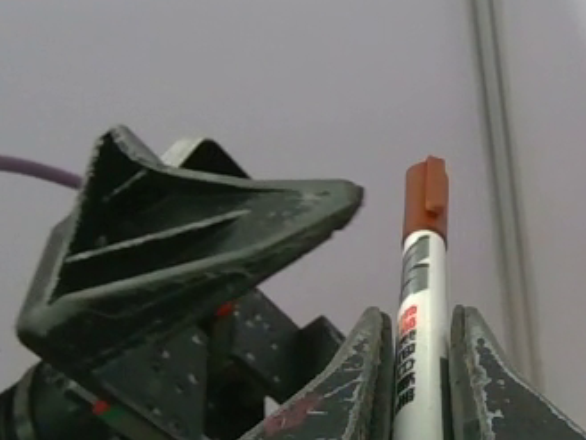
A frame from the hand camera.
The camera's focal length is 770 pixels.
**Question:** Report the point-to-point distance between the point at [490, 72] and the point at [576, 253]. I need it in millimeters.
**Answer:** 247 mm.

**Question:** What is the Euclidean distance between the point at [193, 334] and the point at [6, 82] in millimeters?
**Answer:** 479 mm.

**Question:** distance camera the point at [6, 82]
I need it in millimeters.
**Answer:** 674 mm.

